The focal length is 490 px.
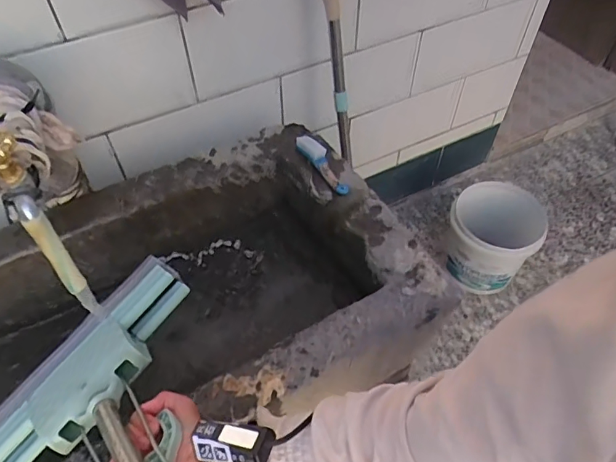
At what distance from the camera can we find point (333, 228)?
34.27 inches

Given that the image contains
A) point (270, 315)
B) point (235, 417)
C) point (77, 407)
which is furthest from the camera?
point (270, 315)

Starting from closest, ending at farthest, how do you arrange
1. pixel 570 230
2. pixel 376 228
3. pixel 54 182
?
1. pixel 54 182
2. pixel 376 228
3. pixel 570 230

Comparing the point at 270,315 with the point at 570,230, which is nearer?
the point at 270,315

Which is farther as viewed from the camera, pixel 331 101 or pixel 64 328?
pixel 331 101

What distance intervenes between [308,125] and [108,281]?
55.8 cm

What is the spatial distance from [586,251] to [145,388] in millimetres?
1485

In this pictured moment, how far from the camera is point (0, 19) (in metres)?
0.740

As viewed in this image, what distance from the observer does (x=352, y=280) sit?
900mm

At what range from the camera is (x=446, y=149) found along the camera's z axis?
5.246ft

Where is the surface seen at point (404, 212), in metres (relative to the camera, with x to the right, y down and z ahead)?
(0.329, -0.064, 1.663)

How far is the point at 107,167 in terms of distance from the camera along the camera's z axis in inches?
40.64

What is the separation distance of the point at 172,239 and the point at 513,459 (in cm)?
76.5

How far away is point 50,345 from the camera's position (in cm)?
85.3

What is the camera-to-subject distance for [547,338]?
0.667 feet

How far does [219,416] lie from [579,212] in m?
1.542

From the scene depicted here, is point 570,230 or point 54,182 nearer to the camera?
point 54,182

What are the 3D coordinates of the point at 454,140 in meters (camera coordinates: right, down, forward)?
(0.477, -0.296, 1.587)

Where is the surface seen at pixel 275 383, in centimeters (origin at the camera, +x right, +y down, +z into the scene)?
(-4.6, 21.3, 67.8)

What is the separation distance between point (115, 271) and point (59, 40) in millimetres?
397

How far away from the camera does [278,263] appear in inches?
37.77

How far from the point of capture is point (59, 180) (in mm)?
719

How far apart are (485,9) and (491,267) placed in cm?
68.5
